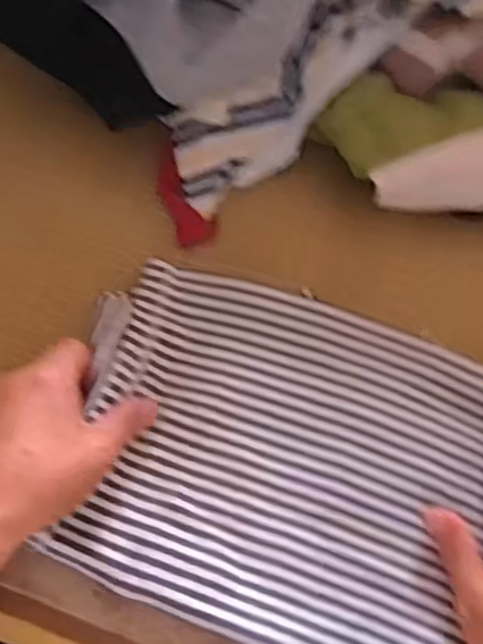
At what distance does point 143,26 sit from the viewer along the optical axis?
0.450m

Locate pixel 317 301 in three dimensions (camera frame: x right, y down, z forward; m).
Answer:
(0.050, -0.014, 0.479)

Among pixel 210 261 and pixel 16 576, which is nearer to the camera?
pixel 16 576

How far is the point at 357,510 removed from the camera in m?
0.443

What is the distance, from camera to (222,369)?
464 millimetres

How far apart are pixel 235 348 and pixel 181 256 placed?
0.078m

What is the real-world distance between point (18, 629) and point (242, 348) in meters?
0.211

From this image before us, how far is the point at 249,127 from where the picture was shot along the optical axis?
0.501m

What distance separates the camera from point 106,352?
0.441 meters

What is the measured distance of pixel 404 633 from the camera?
1.368ft

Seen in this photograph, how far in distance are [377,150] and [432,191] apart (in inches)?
1.75

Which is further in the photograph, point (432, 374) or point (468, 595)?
point (432, 374)

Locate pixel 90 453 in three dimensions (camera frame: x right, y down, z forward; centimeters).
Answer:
(-8.1, 7.0, 38.4)

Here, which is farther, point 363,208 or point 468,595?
point 363,208

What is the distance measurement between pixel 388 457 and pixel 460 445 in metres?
0.044

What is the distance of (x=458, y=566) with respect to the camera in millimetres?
416

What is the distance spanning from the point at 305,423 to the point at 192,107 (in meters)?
0.222

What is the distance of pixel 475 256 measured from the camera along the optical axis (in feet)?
1.667

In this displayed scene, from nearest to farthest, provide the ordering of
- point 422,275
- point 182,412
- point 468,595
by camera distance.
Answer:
point 468,595 < point 182,412 < point 422,275

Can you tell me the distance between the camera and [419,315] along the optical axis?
490 mm

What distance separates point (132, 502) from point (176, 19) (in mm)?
297

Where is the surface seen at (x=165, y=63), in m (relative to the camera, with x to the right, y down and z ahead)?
(-0.049, -0.167, 0.454)

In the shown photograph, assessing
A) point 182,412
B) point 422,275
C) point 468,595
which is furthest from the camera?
point 422,275
